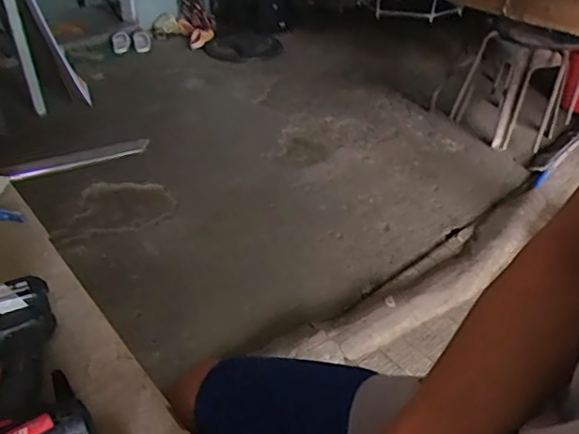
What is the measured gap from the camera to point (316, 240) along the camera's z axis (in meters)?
2.019

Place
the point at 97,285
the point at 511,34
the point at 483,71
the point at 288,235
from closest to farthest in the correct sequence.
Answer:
the point at 97,285, the point at 288,235, the point at 511,34, the point at 483,71

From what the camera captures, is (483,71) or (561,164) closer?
(561,164)

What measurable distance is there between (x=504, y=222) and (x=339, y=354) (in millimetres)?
976

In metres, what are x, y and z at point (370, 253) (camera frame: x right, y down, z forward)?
(0.280, 0.125, 1.853)

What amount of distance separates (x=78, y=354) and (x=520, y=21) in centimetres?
214.8

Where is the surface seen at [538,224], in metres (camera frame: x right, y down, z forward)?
(0.977, 0.032, 2.138)

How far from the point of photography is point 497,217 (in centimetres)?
210.0

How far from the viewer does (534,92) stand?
232.7cm

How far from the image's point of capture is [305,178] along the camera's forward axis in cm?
224.3

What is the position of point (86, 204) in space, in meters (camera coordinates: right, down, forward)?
(-0.859, -0.054, 2.233)

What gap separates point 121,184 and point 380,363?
131.5cm

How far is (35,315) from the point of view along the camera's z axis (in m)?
0.564

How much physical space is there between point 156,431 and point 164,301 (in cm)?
119.9

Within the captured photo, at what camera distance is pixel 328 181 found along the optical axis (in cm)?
222.4

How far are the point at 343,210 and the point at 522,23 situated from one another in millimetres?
1031

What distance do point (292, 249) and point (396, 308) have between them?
468 millimetres

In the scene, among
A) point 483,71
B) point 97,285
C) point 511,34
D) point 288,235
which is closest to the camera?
point 97,285

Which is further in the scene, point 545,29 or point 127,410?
point 545,29

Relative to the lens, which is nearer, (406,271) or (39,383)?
(39,383)

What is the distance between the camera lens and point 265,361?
579 millimetres

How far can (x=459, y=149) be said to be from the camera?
98.35 inches

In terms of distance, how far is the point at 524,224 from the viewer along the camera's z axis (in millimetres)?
2086
